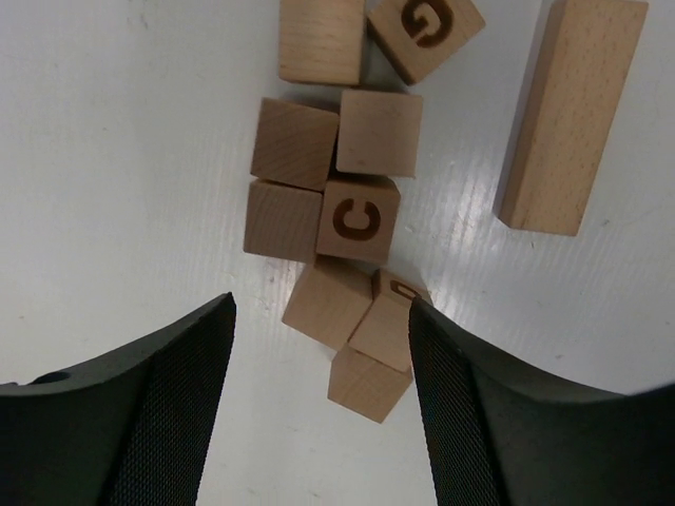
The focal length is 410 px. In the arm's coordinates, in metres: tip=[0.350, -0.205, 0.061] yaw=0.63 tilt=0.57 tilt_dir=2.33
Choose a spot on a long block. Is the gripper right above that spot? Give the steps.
Long block: pixel (592, 36)
Spot straight below the gripper: (327, 279)
Error right in the image ≈ 0.097 m
Error up in the image ≈ 0.094 m
Image right, in the arm's axes = (cos(yaw), sin(yaw)) = (cos(0.63), sin(0.63)) = (0.808, 0.589)
Image up, in the arm's axes = (-sin(yaw), cos(yaw)) = (-0.589, 0.808)
Move = error right × image right + error up × image up = 0.097 × (0.808, 0.589) + 0.094 × (-0.589, 0.808) = (0.023, 0.133) m
New position = tip + move = (0.350, -0.205) + (0.023, 0.133) = (0.373, -0.072) m
Distance to move = √(0.023² + 0.133²) = 0.135 m
Lined up (within 0.02 m)? 0.135 ≥ 0.02, so no
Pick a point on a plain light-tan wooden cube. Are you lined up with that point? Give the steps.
Plain light-tan wooden cube: pixel (381, 121)
Spot straight below the gripper: (327, 279)
Error right in the image ≈ 0.020 m
Error up in the image ≈ 0.063 m
Image right, in the arm's axes = (cos(yaw), sin(yaw)) = (cos(0.63), sin(0.63)) = (0.808, 0.589)
Image up, in the arm's axes = (-sin(yaw), cos(yaw)) = (-0.589, 0.808)
Move = error right × image right + error up × image up = 0.020 × (0.808, 0.589) + 0.063 × (-0.589, 0.808) = (-0.021, 0.063) m
New position = tip + move = (0.350, -0.205) + (-0.021, 0.063) = (0.329, -0.142) m
Distance to move = √((-0.021)² + 0.063²) = 0.066 m
Lined up (within 0.02 m)? 0.066 ≥ 0.02, so no
